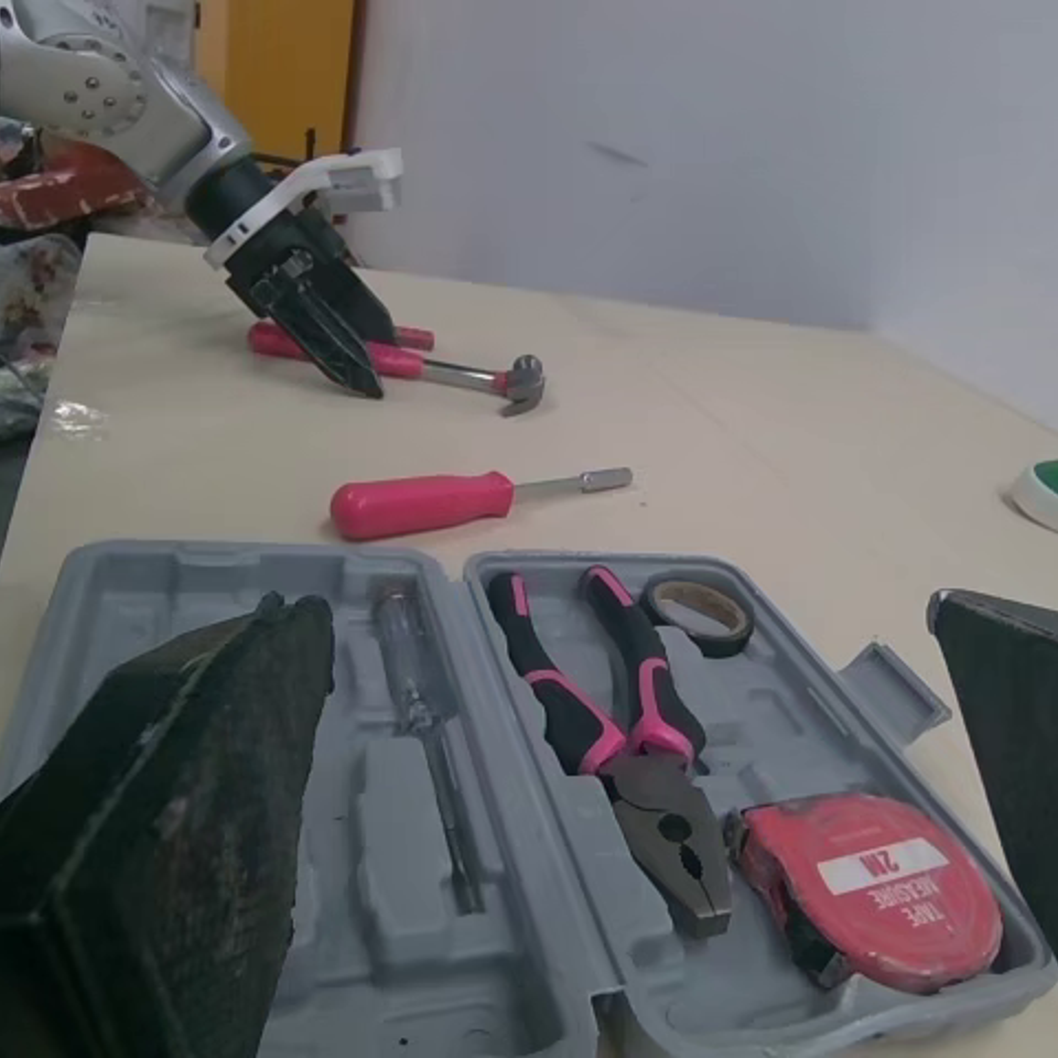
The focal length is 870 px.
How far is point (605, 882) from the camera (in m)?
0.208
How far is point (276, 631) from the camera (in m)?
0.083
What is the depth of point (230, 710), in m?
0.069
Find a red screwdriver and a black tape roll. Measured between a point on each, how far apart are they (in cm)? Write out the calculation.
Red screwdriver: pixel (404, 505), depth ≈ 35.8 cm
Black tape roll: pixel (668, 596), depth ≈ 34.3 cm
Offset across the image ≈ 11.3 cm
Depth offset = 35.8 − 34.3 = 1.5 cm
Straight-line distance = √(offset across the image² + depth offset²) = √(11.3² + 1.5²) = 11.4 cm
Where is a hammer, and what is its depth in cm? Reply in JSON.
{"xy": [521, 384], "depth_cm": 52.1}
